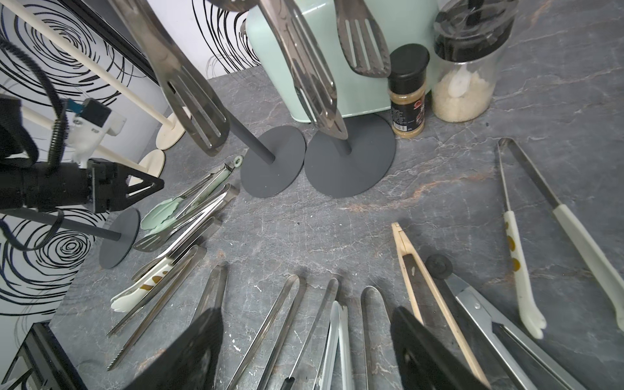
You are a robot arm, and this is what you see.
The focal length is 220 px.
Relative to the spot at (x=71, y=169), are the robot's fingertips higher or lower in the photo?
lower
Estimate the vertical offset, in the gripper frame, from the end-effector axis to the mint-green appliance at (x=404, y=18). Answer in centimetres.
up: 13.7 centimetres
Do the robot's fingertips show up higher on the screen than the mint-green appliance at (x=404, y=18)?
no
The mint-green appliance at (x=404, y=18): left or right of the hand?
right
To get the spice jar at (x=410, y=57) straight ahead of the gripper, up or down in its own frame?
up
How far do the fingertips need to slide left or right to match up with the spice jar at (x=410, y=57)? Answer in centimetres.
right: 10.2 centimetres
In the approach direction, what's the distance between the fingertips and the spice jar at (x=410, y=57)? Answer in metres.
0.187 metres
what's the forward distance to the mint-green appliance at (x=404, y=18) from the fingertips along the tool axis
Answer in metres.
0.203 metres
